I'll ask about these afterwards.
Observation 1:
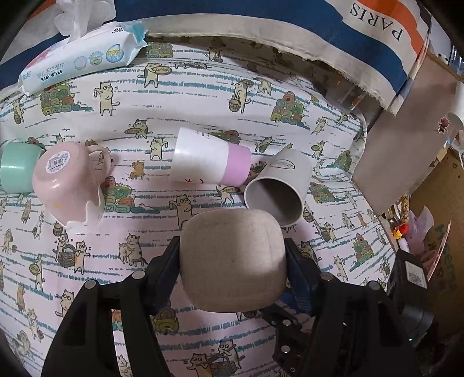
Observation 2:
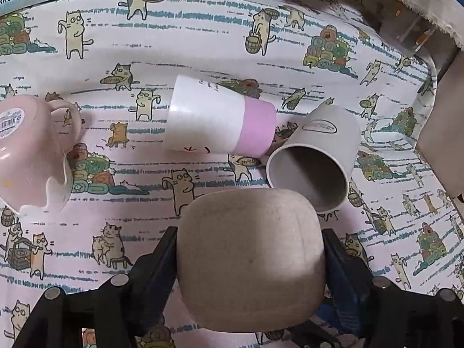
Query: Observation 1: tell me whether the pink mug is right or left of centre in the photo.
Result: Left
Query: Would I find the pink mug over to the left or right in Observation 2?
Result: Left
